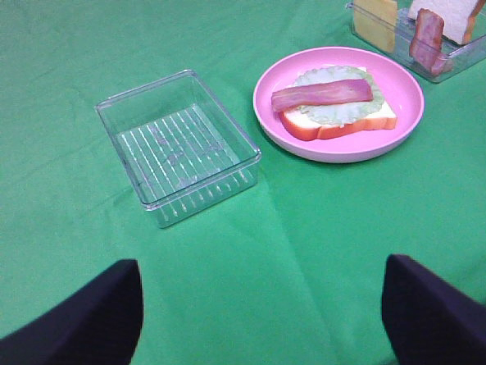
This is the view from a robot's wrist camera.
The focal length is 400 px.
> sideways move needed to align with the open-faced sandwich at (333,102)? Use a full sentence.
The left/right gap between the gripper fingers and the open-faced sandwich at (333,102) measures 97 millimetres right.
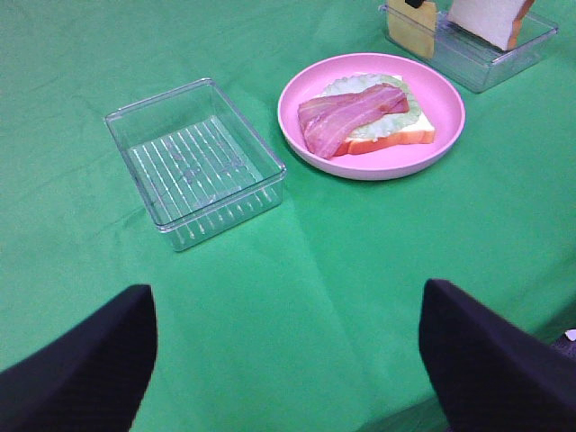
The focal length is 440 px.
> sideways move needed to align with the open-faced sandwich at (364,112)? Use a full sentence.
The left/right gap between the gripper fingers and the open-faced sandwich at (364,112) measures 95 millimetres right.
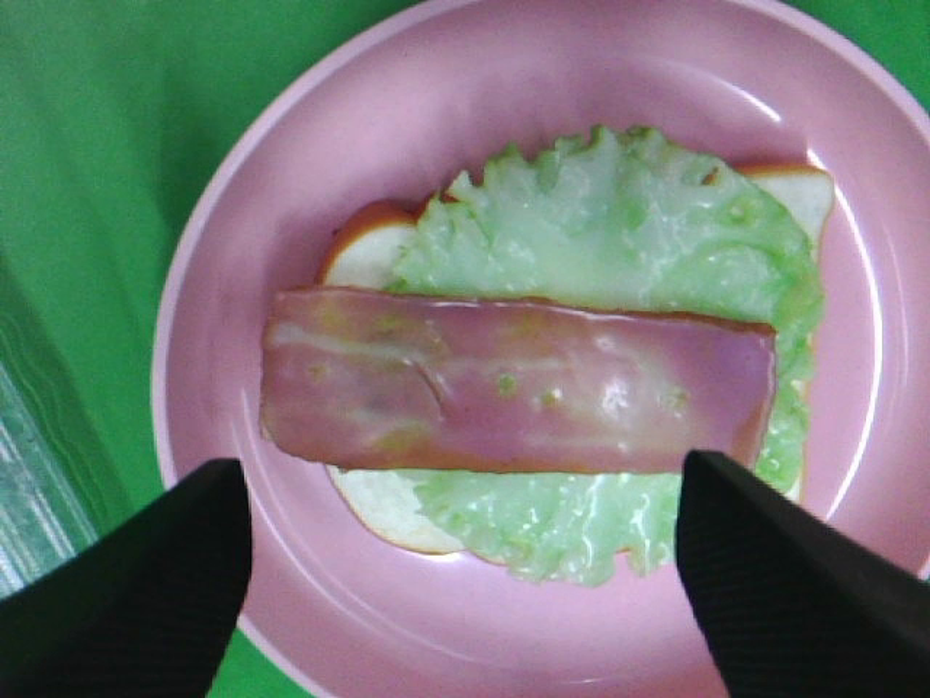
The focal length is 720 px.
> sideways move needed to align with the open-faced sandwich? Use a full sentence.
The left/right gap between the gripper fingers and the open-faced sandwich measures 11 millimetres right.
